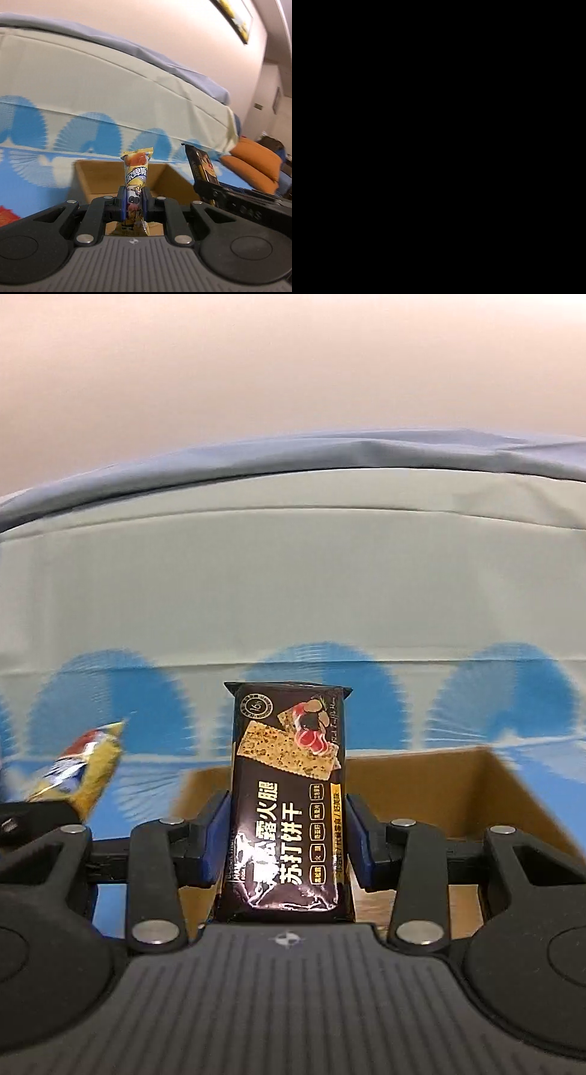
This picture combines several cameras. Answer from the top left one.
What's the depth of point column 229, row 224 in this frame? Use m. It's roughly 0.066 metres from the lens.
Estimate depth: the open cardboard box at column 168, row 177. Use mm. 498 millimetres.
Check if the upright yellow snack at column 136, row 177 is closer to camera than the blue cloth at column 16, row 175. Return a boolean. true
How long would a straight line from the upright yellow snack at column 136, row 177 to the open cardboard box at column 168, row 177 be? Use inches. roughly 14.4 inches
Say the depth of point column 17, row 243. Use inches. Somewhere near 1.7 inches.
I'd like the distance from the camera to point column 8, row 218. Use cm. Its depth is about 22.6 centimetres.
